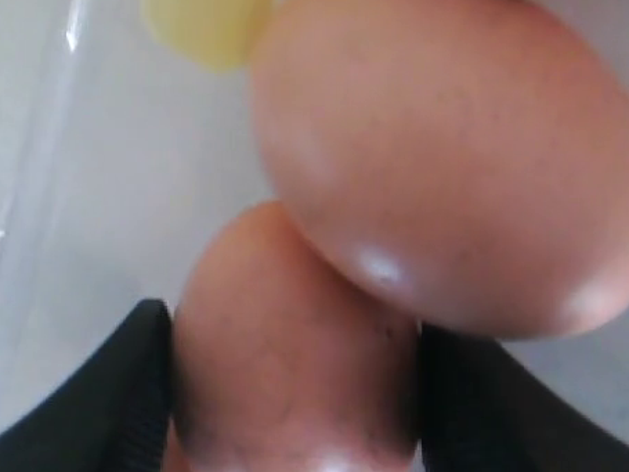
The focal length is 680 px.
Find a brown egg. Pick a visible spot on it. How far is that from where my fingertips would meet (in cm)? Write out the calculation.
Where the fingertips would meet: pixel (297, 348), depth ≈ 12.0 cm
Brown egg: pixel (295, 367), depth ≈ 9.5 cm
Forward = object depth − fingertip depth = 9.5 − 12.0 = -2.5 cm
Right of the fingertips ≈ 0.0 cm
Down from the fingertips ≈ -0.4 cm
Total distance = √(forward² + right² + down²) = √((-2.5)² + 0.0² + (-0.4)²) = 2.5 cm
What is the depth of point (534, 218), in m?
0.076
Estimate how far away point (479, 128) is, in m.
0.077
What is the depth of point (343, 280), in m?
0.099
